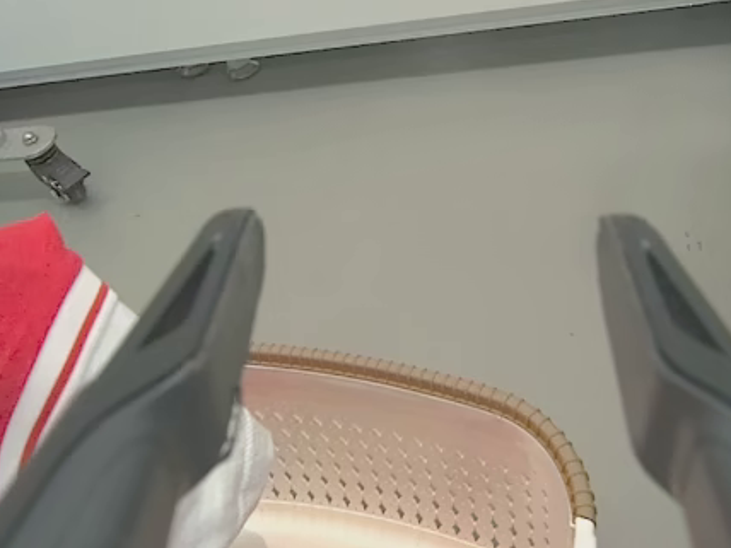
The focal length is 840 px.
Is there a cream perforated basket in view? Answer yes or no.
Yes
camera-to-spot at (624,176) minus camera-to-spot at (608,449)? Use a full sentence.
The spot at (624,176) is farther from the camera than the spot at (608,449) by 15.2cm.
What's the z-distance of the spot at (458,17) from the camera? Use a full sentence.
Relative to the camera, the spot at (458,17) sits at a depth of 78.7cm.
